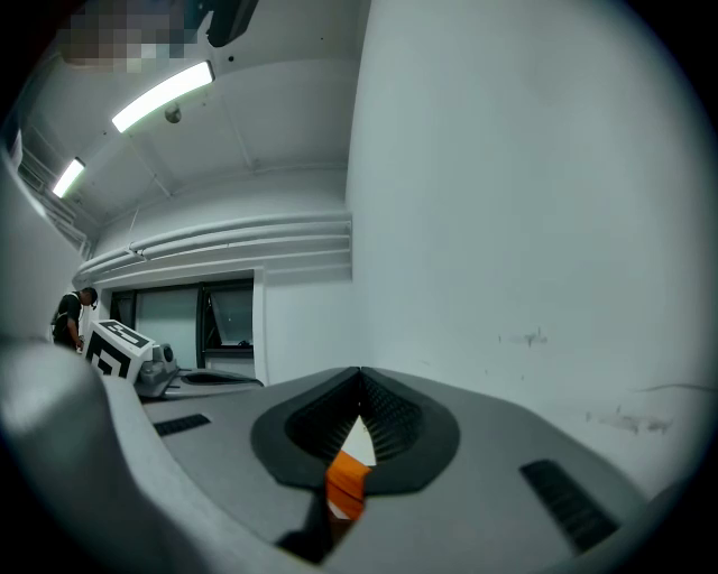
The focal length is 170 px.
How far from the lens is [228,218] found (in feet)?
4.657

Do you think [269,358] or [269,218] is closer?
[269,218]

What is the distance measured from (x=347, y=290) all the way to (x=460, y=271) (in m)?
1.273

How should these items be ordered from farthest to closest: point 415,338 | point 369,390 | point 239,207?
point 239,207, point 415,338, point 369,390

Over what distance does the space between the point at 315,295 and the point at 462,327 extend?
1.318 meters

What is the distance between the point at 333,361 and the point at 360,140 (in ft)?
5.071

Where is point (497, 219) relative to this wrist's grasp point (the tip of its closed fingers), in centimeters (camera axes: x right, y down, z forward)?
(17.2, -13.1, 5.8)

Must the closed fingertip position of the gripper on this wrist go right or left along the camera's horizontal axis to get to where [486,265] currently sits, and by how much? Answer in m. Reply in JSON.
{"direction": "right", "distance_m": 0.172}

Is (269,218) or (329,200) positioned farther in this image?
(329,200)

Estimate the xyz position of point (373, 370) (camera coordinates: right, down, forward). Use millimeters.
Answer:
(8, 56, 101)

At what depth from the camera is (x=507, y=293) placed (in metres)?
0.162

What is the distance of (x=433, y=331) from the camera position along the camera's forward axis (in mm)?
330

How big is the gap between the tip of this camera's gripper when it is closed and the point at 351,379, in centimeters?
1.2

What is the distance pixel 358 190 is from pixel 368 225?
35.3 centimetres

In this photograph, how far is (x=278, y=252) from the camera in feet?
4.797

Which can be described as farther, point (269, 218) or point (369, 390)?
point (269, 218)

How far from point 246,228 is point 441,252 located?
1376 mm

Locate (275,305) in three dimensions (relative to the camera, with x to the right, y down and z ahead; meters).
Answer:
(-0.733, 0.188, 1.365)

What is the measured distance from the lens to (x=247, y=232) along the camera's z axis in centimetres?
117.4

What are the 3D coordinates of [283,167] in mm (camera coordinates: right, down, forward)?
(-895, -1346, 1641)

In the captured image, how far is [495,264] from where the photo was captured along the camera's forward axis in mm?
177

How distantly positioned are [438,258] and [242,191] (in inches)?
83.35

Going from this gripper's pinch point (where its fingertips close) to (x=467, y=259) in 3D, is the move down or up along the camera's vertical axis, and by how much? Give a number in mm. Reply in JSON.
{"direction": "up", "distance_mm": 89}

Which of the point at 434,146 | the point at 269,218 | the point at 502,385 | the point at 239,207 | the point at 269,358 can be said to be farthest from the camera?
the point at 239,207

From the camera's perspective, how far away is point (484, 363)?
0.639ft

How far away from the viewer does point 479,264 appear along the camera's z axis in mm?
203

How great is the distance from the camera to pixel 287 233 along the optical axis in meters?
1.313
